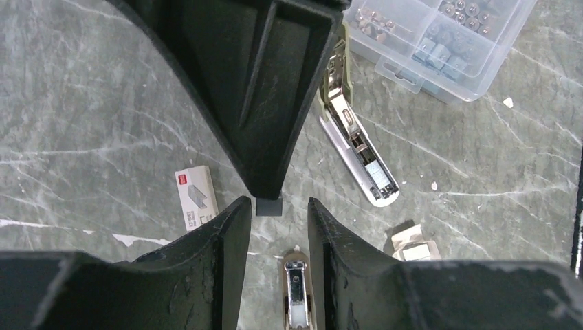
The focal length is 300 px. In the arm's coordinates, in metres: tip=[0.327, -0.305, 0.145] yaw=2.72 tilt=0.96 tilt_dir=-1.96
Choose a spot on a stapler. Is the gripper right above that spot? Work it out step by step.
Stapler: pixel (359, 146)
Going straight down, the gripper lands at: (278, 201)
Gap right in the picture ≈ 0.060 m
Gap up in the picture ≈ 0.042 m
Picture right, in the arm's axes = (cos(yaw), sin(yaw)) = (cos(2.72), sin(2.72)) = (-0.912, 0.409)
Picture up, in the arm's axes = (-sin(yaw), cos(yaw)) = (-0.409, -0.912)
Move = gap right * picture right + gap up * picture up = 0.060 * (-0.912, 0.409) + 0.042 * (-0.409, -0.912) = (-0.072, -0.014) m
Goal = tip + move = (0.327, -0.305) + (-0.072, -0.014) = (0.255, -0.319) m
Distance to move = sqrt((-0.072)^2 + (-0.014)^2) = 0.073 m
Lined up (within 0.02 m)? 0.073 >= 0.02, so no
